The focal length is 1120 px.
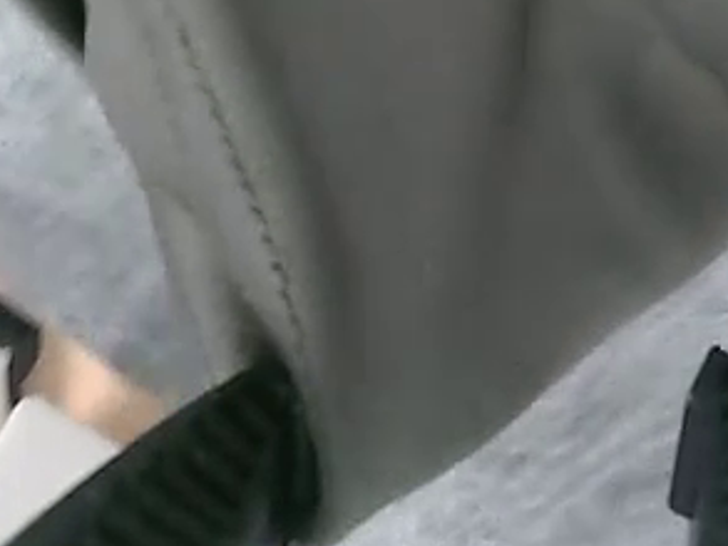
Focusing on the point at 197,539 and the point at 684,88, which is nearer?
the point at 197,539

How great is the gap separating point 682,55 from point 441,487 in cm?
11.3

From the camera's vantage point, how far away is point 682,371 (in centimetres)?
22.5

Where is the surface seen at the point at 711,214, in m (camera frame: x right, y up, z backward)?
(0.059, 0.010, -0.186)

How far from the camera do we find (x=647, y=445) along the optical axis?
0.24 m

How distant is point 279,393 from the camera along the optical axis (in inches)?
4.94

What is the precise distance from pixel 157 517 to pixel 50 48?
0.400 feet

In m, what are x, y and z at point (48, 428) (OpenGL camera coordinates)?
(-0.067, -0.033, -0.248)

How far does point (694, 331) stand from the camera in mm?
220

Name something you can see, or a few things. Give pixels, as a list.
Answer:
- olive fabric (478, 18)

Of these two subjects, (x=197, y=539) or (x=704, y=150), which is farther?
(x=704, y=150)

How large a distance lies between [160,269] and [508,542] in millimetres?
99

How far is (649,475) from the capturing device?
240 mm

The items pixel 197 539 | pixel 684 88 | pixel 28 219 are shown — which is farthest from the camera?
pixel 28 219

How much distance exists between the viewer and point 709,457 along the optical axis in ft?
0.36

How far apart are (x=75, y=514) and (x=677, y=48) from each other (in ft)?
0.40

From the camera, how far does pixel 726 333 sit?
0.720 feet

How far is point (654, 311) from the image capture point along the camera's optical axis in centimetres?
21.8
